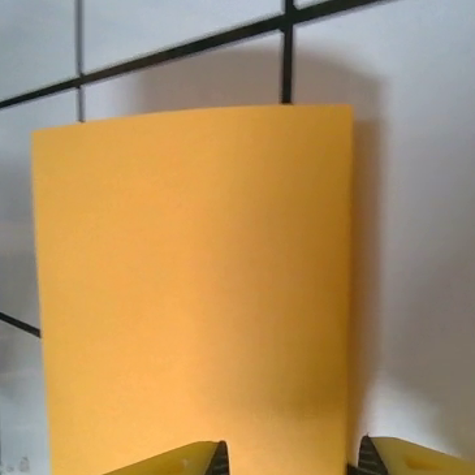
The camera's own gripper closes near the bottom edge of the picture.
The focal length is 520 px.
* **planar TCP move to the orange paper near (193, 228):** left: 2.2 cm, up: 3.1 cm
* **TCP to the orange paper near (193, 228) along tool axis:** 3.9 cm
